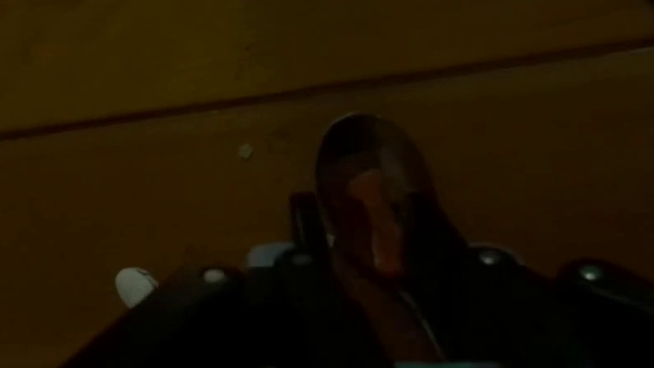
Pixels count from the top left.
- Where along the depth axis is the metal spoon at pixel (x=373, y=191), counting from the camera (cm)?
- about 18.0cm
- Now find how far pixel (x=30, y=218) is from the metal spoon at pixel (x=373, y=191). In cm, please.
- about 11.6cm
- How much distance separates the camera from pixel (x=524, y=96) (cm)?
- about 19.0cm
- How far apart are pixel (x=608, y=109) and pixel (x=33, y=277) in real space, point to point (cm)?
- about 19.0cm
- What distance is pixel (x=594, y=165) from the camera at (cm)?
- about 18.9cm
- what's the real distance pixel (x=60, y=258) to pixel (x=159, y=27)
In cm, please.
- about 8.5cm
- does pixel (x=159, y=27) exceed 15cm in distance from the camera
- yes
